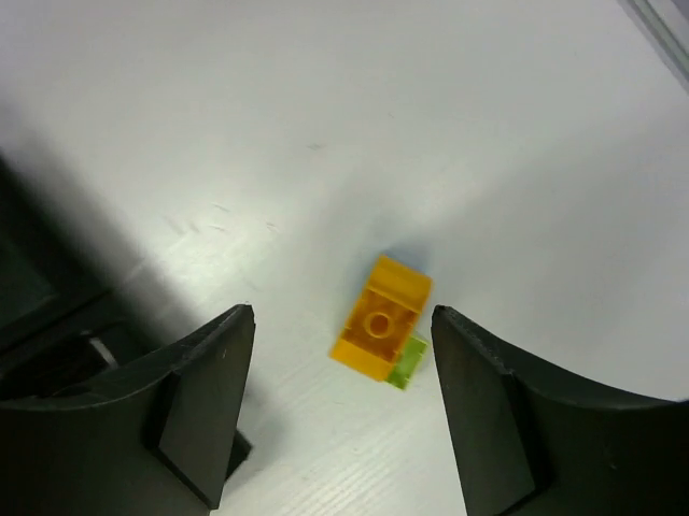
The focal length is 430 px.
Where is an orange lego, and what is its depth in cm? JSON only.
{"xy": [389, 309], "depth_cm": 21.3}
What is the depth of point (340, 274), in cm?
25.2
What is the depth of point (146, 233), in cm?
26.0
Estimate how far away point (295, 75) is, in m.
0.245
